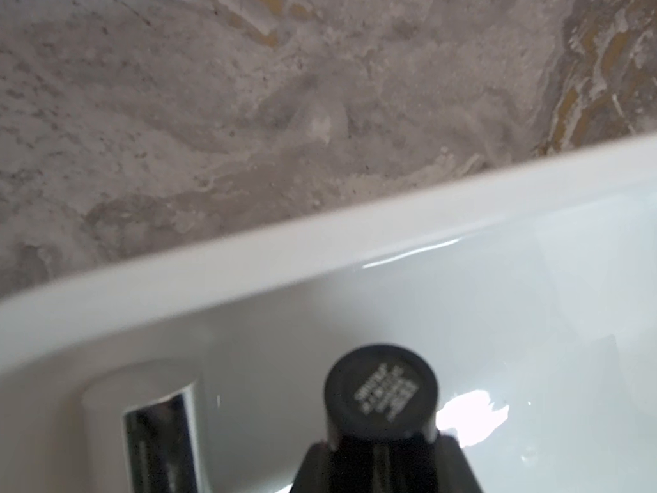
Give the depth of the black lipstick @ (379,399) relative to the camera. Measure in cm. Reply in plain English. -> 7.3 cm or so.
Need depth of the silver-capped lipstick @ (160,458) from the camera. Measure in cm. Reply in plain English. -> Depth: 9.2 cm.
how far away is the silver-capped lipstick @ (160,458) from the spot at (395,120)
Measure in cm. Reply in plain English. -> 8.6 cm or so.
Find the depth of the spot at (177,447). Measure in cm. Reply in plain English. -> Roughly 9.3 cm.
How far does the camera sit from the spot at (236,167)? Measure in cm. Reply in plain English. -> That's 10.5 cm.
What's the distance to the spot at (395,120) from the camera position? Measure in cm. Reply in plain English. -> 10.8 cm from the camera.
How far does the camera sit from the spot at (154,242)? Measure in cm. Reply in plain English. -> 10.5 cm or so.
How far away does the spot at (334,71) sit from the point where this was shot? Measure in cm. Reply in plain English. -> About 10.4 cm.
